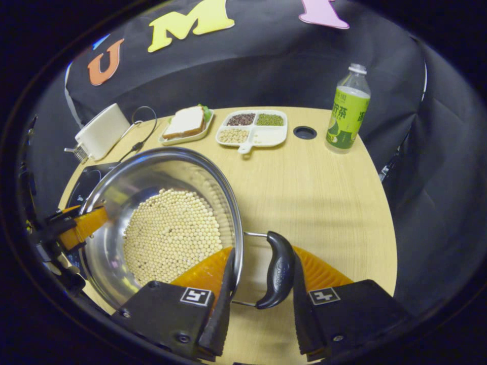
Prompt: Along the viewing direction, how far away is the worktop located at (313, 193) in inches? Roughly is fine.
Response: 10 in.

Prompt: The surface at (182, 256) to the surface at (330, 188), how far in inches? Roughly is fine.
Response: 10 in.

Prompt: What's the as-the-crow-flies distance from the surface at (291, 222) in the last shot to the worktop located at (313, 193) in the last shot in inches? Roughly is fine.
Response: 3 in.

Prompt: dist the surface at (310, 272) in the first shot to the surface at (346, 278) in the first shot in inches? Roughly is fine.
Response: 1 in.

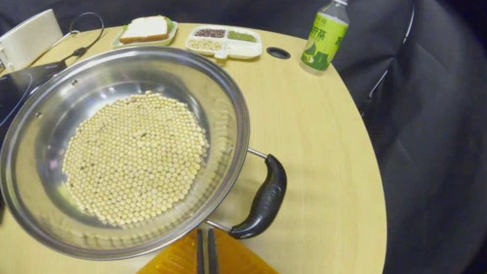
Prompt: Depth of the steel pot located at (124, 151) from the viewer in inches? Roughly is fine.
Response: 8 in.

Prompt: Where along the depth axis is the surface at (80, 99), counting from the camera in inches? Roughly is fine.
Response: 8 in.

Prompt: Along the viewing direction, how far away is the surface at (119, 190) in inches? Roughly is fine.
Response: 7 in.

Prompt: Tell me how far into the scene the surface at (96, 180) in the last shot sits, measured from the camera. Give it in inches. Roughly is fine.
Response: 7 in.

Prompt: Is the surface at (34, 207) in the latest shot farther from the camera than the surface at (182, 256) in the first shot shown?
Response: No.

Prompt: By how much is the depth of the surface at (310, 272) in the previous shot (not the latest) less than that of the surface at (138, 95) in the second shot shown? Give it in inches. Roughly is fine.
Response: 6 in.

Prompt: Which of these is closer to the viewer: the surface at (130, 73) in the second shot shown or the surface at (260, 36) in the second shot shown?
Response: The surface at (130, 73) in the second shot shown.

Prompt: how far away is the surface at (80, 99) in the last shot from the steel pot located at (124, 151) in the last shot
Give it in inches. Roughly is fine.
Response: 4 in.

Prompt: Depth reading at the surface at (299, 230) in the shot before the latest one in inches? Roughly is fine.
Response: 8 in.

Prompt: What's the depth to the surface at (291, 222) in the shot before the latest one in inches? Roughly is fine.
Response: 9 in.

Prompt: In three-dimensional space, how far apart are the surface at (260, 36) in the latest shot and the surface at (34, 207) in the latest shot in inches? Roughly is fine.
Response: 23 in.

